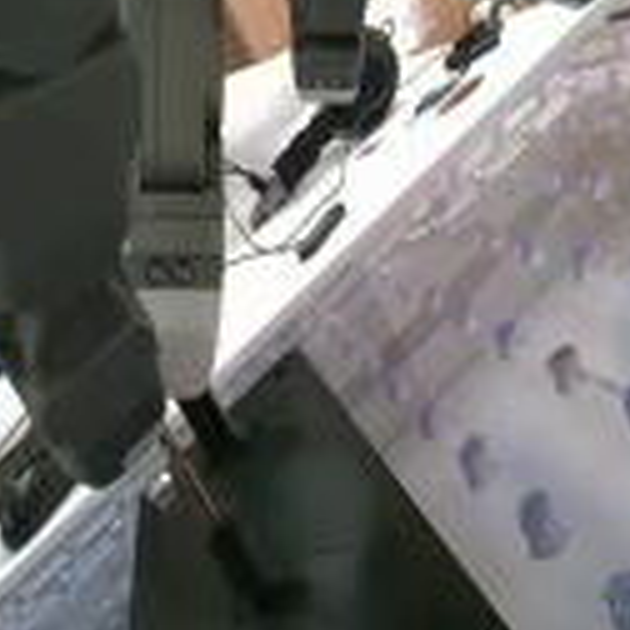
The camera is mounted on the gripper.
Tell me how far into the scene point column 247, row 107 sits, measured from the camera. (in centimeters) 97.9 cm
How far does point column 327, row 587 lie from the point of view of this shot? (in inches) 5.2 in
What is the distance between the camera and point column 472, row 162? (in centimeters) 29.1 cm
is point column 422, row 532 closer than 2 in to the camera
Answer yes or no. no
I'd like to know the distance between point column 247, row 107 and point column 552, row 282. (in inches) 33.3 in
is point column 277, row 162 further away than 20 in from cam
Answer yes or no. yes
